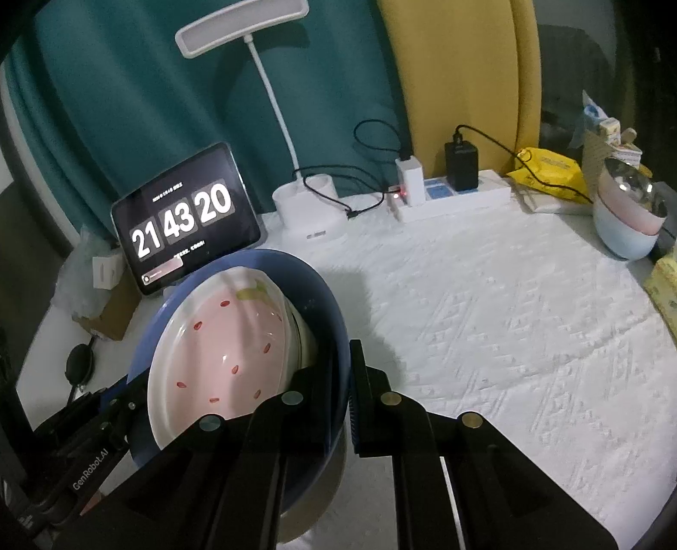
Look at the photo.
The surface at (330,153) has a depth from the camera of 37.6 cm.
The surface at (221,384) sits 16.1 cm from the camera.
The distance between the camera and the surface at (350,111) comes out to 33.6 cm.
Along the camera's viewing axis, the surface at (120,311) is 33.5 cm out.
